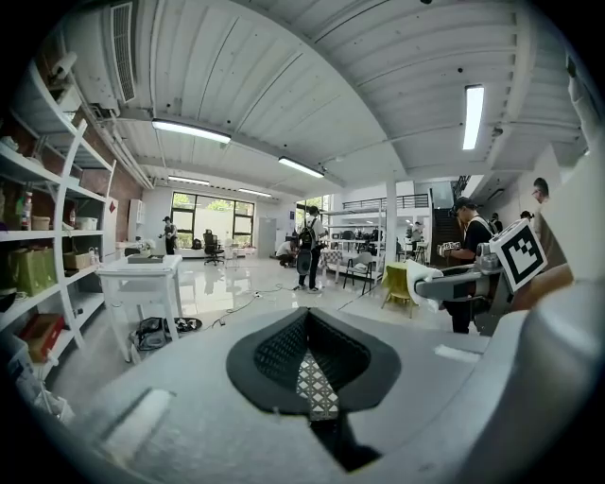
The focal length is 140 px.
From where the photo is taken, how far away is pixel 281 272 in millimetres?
3844

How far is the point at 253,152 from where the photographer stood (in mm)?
2769

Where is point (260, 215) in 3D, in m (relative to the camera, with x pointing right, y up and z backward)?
(-1.619, 0.871, -5.173)

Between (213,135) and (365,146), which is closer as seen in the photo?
(213,135)

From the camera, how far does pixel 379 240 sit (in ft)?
9.846

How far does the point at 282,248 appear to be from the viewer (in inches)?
172.93

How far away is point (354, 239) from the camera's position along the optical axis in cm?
359.2

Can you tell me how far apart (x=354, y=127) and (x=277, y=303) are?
10.088 feet

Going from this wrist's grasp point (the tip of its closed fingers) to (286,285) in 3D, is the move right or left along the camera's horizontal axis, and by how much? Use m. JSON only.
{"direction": "left", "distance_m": 0.358}

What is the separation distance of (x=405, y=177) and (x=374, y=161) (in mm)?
950

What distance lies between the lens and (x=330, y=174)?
12.543ft

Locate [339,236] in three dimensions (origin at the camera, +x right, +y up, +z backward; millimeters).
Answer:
(1018, 42, -3951)

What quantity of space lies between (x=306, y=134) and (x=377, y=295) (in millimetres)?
3224

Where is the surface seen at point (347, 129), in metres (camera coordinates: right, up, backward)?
(0.717, 1.798, -1.956)

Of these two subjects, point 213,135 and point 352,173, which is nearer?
point 213,135

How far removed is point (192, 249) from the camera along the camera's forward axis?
4.397 m

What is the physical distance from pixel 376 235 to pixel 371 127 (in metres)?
2.261

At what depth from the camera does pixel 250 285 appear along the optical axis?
108.19 inches

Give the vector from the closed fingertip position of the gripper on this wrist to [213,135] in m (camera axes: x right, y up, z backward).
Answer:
(-1.332, 1.558, -1.503)

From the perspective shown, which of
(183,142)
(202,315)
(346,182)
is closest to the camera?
(202,315)

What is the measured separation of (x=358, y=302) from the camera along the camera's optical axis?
2.194 m

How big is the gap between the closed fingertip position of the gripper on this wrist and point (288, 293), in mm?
2579

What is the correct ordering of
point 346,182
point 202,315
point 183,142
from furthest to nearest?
1. point 346,182
2. point 183,142
3. point 202,315

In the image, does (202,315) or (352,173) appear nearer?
(202,315)

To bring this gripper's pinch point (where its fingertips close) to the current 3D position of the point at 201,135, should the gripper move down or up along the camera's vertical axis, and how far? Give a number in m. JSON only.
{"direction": "up", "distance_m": 1.563}

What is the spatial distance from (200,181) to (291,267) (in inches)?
147.29

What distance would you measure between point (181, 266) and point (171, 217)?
182.8cm
